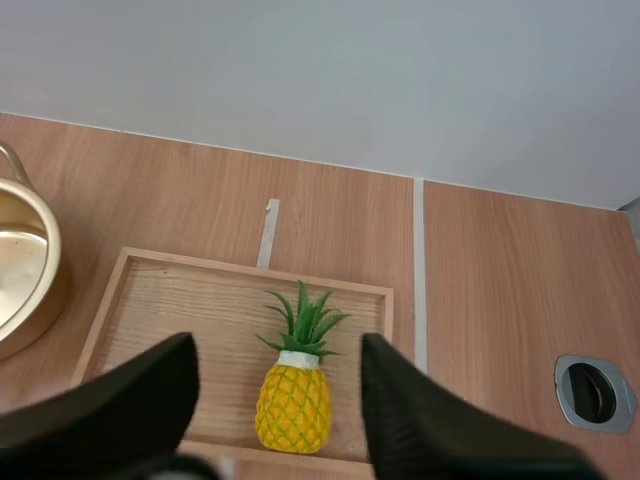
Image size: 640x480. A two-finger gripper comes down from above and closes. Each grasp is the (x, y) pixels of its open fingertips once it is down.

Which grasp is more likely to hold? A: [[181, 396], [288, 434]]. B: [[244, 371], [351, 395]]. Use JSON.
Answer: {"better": "B", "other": "finger_hits_object"}

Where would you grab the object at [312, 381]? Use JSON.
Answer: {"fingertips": [[254, 360], [341, 369]]}

